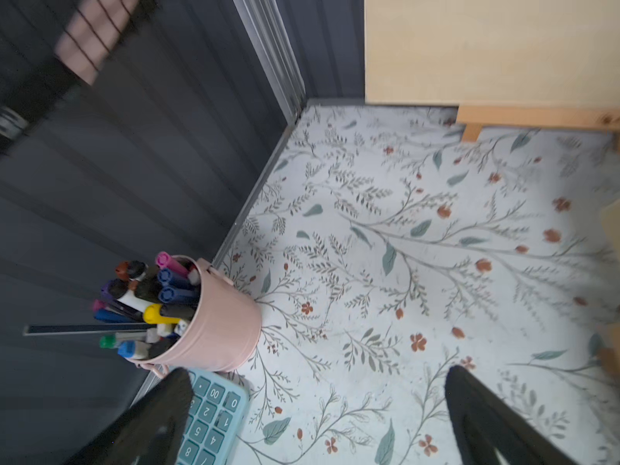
How far past the fingertips, in the pointing direction, is the plywood board at (580, 54)? Round it. Write numbers in words.
=> Twenty-four centimetres.
To aim at the plywood board at (580, 54), where should the TCP go, across and up or down? Round it. Write numbers in words.
=> Twenty-six centimetres to the right, twelve centimetres up.
Are the jaws nearer the pale blue calculator or the pink cup at (216, 346)?
=> The pink cup.
